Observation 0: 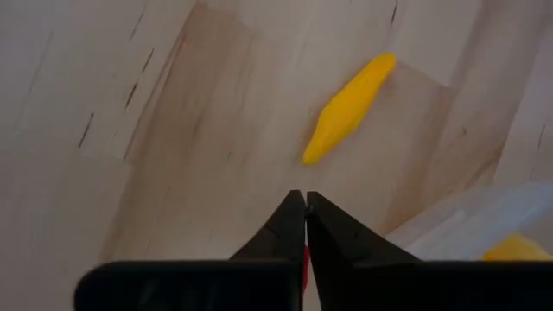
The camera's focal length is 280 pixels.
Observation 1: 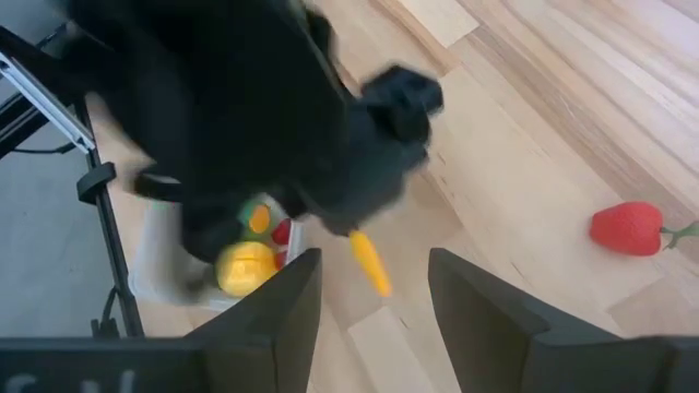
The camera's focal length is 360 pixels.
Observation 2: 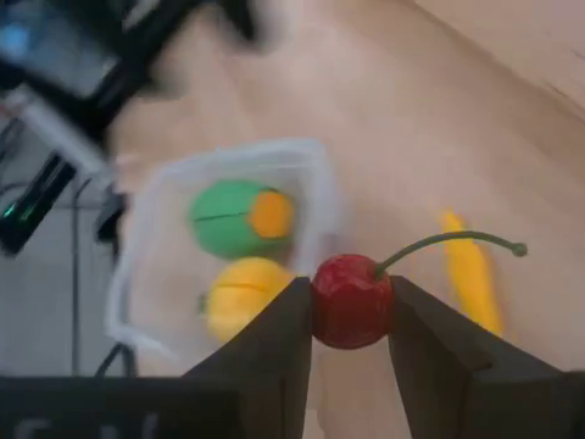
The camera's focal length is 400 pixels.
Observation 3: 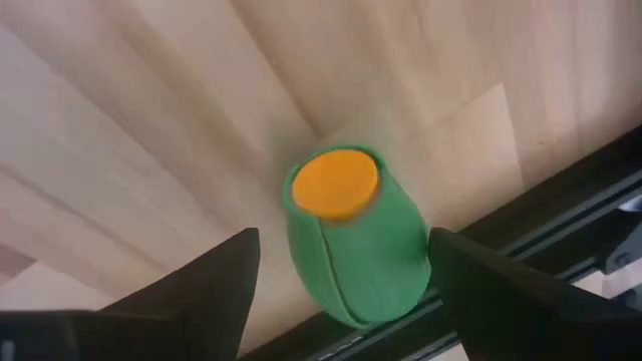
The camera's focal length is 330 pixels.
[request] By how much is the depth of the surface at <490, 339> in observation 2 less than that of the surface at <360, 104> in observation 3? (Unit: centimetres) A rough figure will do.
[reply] 5 centimetres.
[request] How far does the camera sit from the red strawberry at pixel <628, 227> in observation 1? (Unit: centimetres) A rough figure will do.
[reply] ~24 centimetres.
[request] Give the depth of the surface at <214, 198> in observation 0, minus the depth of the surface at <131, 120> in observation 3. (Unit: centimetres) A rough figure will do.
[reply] 2 centimetres.
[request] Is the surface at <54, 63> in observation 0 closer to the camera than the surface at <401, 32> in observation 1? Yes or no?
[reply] Yes.
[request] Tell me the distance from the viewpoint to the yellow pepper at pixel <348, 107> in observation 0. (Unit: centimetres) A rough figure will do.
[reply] ~13 centimetres.
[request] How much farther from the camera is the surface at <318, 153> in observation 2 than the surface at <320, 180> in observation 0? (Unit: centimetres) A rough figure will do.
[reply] 13 centimetres.
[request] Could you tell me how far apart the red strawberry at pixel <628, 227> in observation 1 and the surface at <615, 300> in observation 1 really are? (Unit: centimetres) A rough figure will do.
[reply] ~6 centimetres.
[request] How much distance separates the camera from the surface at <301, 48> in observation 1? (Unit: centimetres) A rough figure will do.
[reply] ~9 centimetres.
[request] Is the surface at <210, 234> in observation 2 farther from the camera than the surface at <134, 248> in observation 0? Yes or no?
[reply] Yes.
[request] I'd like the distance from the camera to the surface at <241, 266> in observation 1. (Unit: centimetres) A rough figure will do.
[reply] ~30 centimetres.
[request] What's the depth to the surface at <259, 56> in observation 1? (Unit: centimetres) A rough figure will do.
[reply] ~9 centimetres.
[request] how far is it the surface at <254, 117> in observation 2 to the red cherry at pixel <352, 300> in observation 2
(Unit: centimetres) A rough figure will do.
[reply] ~27 centimetres.
